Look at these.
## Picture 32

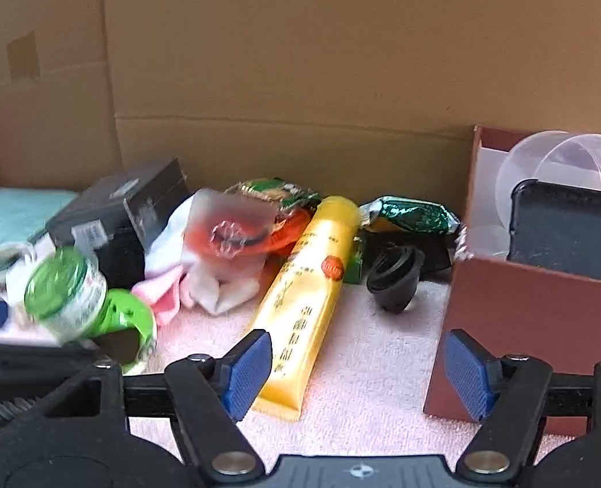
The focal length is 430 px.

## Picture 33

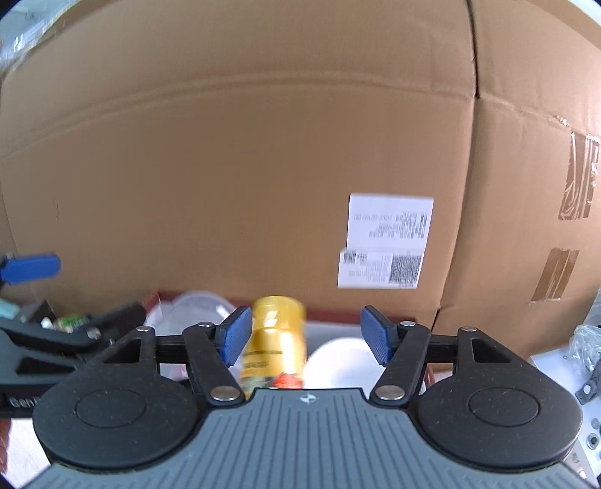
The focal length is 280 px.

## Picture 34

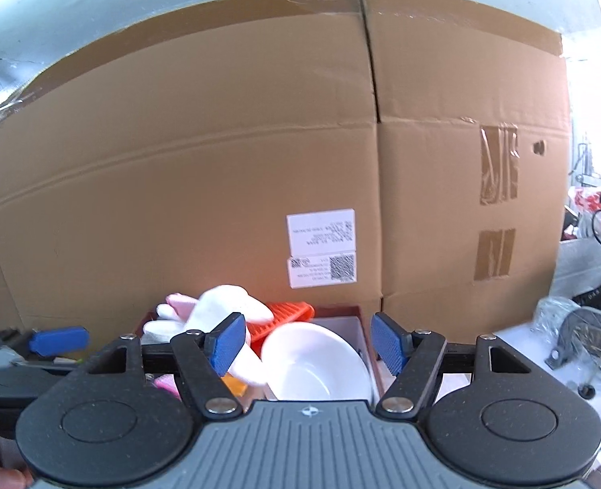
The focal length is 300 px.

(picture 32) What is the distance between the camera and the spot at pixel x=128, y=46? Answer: 14.4 inches.
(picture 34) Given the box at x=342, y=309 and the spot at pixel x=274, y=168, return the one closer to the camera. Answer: The spot at pixel x=274, y=168.
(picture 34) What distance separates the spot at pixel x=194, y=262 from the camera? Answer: 13.9 inches.
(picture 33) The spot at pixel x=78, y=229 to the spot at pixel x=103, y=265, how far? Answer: 2.3 inches.
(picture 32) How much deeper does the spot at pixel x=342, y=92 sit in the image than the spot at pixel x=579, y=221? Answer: 5.5 inches.
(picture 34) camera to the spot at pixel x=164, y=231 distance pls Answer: 13.4 inches.
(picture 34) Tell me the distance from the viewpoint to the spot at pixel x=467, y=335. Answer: 17.2 inches.
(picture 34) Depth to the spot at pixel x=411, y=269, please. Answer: 14.9 inches.
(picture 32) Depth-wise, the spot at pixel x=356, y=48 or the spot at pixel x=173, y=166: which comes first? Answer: The spot at pixel x=356, y=48.
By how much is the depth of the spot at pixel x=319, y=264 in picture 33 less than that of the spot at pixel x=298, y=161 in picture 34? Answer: 2.4 inches.
